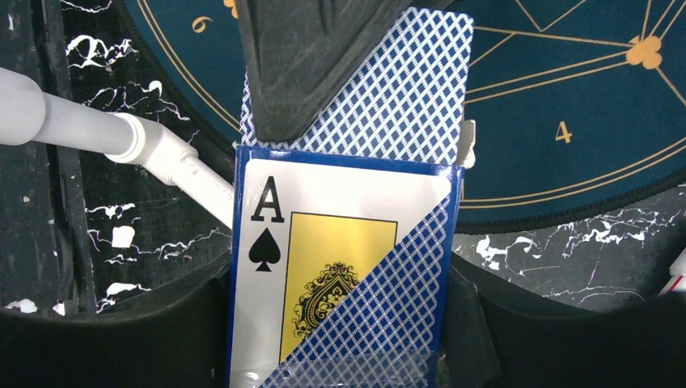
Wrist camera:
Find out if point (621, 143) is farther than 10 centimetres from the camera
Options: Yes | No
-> Yes
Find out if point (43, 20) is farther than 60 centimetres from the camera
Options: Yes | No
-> No
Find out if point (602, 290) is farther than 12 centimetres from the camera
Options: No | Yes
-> Yes
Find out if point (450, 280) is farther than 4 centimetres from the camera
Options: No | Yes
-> Yes
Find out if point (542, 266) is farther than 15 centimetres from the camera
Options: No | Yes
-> Yes
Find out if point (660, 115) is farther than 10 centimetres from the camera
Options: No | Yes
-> Yes
